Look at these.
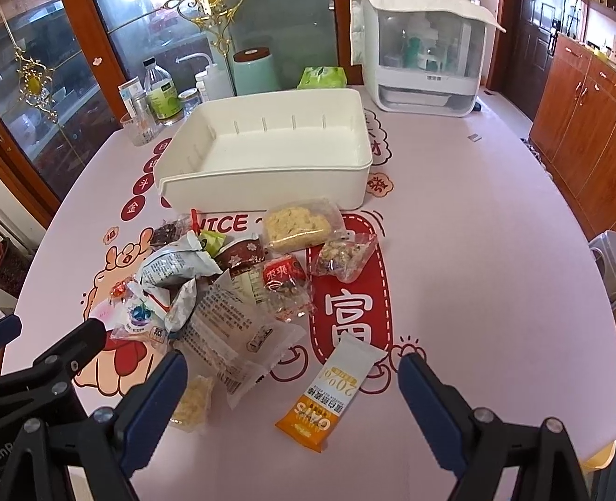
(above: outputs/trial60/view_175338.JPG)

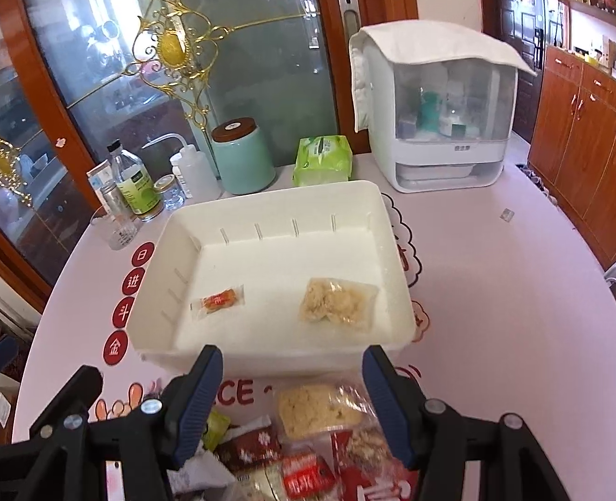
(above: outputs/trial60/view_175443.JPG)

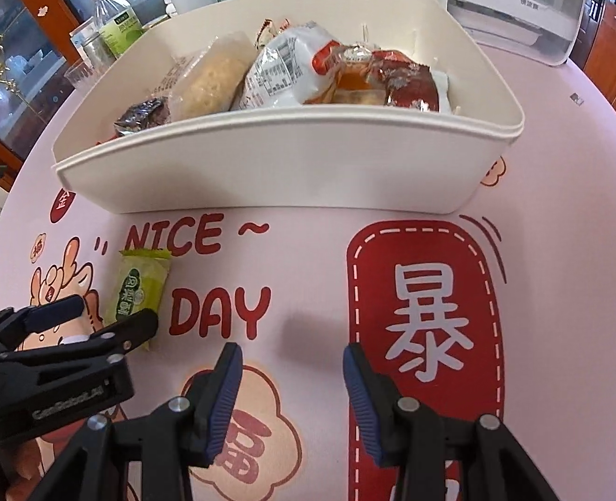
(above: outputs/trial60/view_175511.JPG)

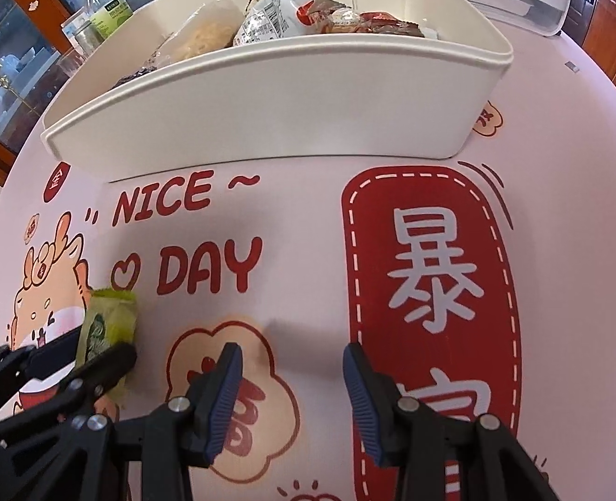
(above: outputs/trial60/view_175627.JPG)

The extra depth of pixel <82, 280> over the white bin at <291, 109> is 0.04 metres.
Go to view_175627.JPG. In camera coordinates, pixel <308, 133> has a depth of 0.15 metres.
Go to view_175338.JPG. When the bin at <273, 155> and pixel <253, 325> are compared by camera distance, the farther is the bin at <273, 155>.
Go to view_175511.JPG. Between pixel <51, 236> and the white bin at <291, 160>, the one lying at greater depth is pixel <51, 236>.
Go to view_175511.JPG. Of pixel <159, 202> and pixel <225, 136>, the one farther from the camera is pixel <159, 202>.
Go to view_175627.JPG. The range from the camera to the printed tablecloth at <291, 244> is 0.15 metres.
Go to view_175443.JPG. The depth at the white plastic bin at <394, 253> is 0.30 metres.
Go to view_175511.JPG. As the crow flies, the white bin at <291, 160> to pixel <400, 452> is 0.13 metres.
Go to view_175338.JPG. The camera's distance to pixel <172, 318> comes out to 0.26 metres.
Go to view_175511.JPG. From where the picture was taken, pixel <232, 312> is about 0.16 metres away.
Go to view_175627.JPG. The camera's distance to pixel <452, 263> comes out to 0.14 metres.
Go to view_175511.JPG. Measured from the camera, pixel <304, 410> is 0.14 metres away.
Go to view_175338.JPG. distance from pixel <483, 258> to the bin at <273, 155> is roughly 0.38 metres
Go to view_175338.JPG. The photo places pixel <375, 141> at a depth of 0.49 metres.
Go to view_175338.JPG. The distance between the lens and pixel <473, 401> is 0.24 metres.
